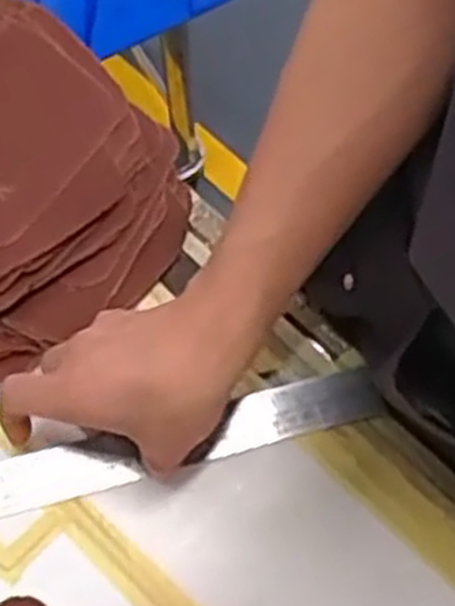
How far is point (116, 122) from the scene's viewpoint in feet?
1.915

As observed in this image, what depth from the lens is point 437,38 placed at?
40.7 centimetres

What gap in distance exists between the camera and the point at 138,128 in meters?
0.594

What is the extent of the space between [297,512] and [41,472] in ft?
0.487

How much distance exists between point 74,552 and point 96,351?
0.418ft

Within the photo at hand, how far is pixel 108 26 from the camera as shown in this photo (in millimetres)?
909

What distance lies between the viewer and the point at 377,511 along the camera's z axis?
56.7 centimetres

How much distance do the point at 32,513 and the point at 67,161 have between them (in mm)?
204

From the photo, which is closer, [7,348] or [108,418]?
[108,418]

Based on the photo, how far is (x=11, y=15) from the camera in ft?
1.917

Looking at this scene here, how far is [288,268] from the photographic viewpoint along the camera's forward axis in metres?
0.458

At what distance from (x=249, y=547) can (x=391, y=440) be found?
0.339 feet

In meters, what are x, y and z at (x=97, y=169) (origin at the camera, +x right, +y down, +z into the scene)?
(-0.077, -0.079, 0.571)

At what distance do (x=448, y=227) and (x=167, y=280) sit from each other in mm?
277

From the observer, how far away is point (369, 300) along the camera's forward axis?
0.539m

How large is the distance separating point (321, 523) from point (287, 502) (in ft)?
0.074

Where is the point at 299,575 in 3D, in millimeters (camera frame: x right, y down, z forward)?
(40, 153, 567)

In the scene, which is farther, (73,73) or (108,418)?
(73,73)

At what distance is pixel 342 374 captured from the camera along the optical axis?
583mm

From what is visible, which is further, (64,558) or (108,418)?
(64,558)

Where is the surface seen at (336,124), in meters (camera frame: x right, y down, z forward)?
(0.047, -0.077, 0.425)
